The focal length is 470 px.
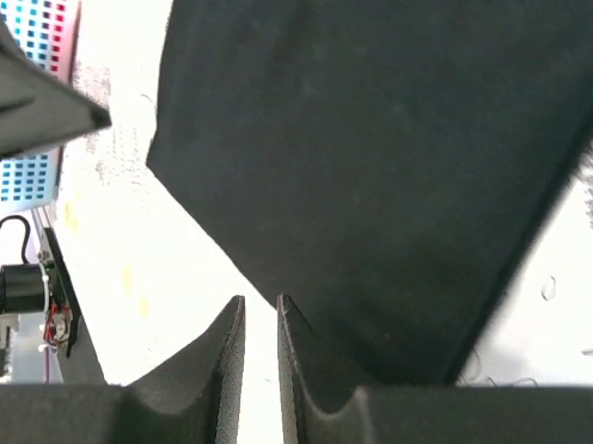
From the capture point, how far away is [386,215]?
0.163 m

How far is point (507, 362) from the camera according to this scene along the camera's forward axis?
133 mm

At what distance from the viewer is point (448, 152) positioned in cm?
14.6

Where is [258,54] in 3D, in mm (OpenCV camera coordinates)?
(-18, -80, 226)

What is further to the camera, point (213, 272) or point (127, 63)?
point (127, 63)

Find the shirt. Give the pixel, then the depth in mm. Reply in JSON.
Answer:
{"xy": [396, 131], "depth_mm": 161}

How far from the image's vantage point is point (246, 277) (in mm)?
219

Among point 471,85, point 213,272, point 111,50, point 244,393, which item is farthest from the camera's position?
point 111,50

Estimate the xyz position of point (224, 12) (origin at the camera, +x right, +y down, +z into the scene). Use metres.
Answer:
(-0.038, -0.110, 0.248)

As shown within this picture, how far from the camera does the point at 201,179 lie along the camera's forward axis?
26.0 cm

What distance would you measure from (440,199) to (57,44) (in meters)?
0.497

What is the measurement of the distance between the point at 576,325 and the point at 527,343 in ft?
0.044

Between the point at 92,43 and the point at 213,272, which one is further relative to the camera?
the point at 92,43

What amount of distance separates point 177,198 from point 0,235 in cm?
46.6

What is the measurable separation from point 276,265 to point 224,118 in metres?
0.091

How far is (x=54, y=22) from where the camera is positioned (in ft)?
1.591

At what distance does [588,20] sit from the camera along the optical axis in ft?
0.385

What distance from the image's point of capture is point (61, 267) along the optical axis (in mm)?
557
